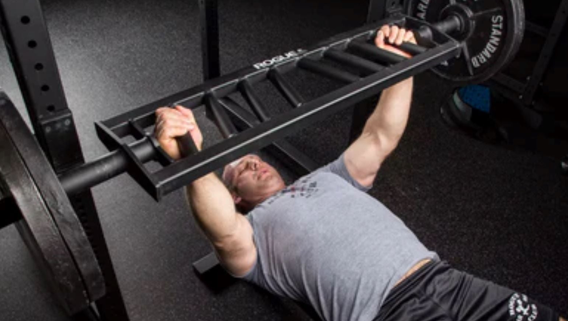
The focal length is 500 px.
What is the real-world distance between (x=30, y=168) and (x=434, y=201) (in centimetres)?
180

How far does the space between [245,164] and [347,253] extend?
0.56 meters

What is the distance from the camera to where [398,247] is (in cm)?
138

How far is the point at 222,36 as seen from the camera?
3583mm

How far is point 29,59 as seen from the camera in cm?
99

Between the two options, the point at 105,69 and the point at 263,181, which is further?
the point at 105,69

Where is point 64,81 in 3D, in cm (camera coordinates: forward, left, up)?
(303, 129, 47)

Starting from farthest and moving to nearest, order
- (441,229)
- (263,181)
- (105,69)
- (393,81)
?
(105,69), (441,229), (263,181), (393,81)

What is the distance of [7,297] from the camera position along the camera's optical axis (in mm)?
1806

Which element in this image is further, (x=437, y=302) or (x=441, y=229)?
(x=441, y=229)

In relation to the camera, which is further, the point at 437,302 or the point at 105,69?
the point at 105,69

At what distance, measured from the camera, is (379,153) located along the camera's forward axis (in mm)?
1620

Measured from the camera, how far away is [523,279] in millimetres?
1891

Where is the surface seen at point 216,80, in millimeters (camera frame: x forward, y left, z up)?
(1211, 161, 192)

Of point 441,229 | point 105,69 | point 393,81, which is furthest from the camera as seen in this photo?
point 105,69

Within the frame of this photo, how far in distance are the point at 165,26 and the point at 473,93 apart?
2.21 meters

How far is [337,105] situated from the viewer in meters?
1.12

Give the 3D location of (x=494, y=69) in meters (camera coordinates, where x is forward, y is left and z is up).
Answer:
(1.60, -0.68, 0.30)

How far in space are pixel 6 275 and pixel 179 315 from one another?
68 centimetres

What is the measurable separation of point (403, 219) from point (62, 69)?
2.28 metres

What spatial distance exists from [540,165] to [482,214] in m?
0.54

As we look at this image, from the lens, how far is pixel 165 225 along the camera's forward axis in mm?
2104

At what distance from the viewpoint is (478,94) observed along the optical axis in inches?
104
